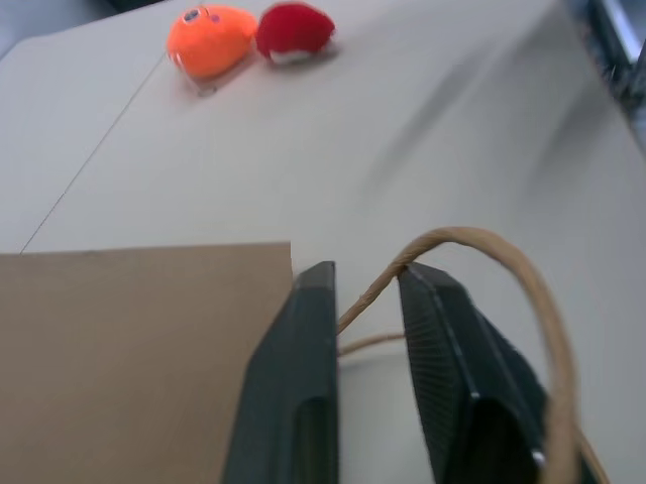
Who is nearer to the camera, pixel x=454, y=70 or pixel x=220, y=92? Pixel x=454, y=70
Taking depth into account, what's the distance between pixel x=409, y=138 and pixel x=494, y=80? 3.1 inches
For this image, determine the depth of pixel x=67, y=201. 13.4 inches
What depth would a depth sensor at the camera report for pixel x=494, y=80? 10.7 inches
Q: distance between pixel x=454, y=70 and pixel x=398, y=166? 4.1 inches
Is pixel x=409, y=138 in excess of 5 inches from the lens? Yes
Which is closer to where the photo was taken from, pixel x=475, y=69 or pixel x=398, y=166? Pixel x=398, y=166
